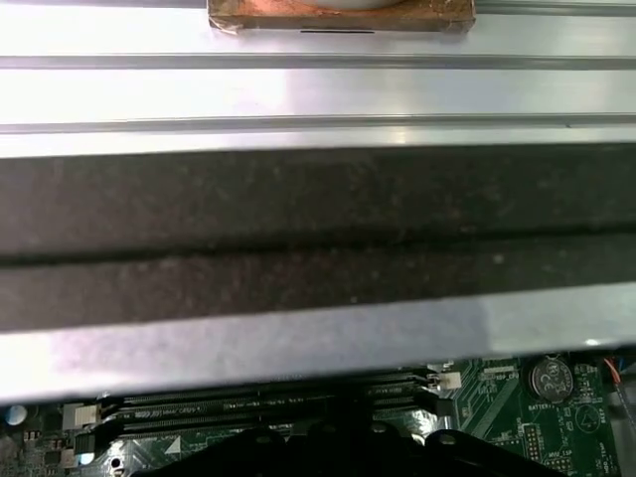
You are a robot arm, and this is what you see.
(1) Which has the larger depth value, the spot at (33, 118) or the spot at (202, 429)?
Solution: spot at (33, 118)
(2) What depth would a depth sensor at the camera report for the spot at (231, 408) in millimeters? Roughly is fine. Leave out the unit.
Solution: 166
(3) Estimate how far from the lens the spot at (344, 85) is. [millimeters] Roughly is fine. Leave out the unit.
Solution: 225
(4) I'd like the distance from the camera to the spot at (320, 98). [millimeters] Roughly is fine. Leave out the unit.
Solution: 222
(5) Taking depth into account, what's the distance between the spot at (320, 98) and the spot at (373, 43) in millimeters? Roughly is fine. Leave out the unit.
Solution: 50
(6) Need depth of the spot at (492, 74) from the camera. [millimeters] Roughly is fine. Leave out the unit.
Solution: 239
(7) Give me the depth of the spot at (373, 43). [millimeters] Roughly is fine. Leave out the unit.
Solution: 233
